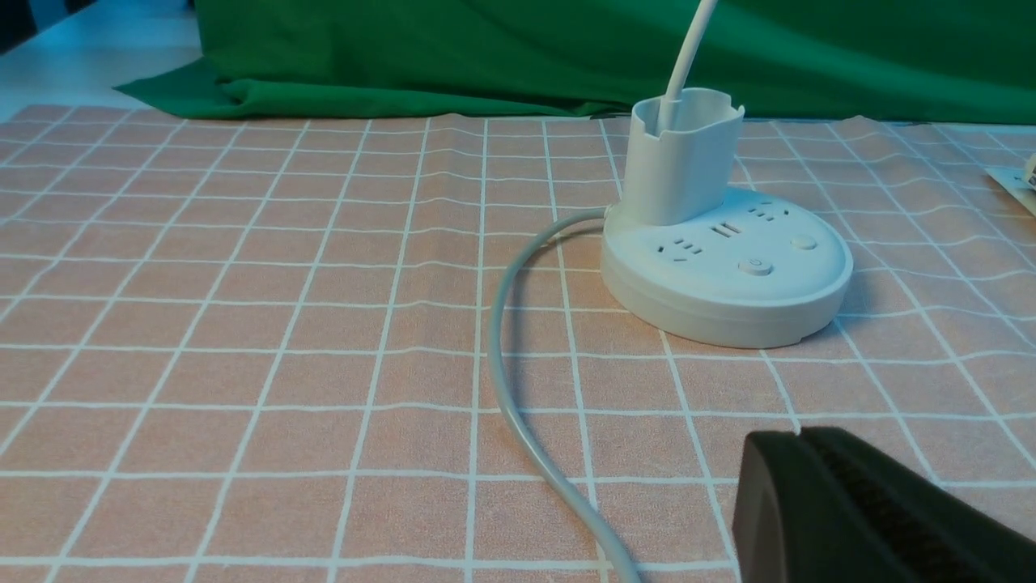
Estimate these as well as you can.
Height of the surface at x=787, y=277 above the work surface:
2.9 cm
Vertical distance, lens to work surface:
23.2 cm
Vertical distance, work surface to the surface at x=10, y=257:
0.0 cm
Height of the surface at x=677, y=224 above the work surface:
3.1 cm
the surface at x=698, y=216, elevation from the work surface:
3.0 cm
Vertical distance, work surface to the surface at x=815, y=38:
6.5 cm
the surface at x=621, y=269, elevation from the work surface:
1.9 cm
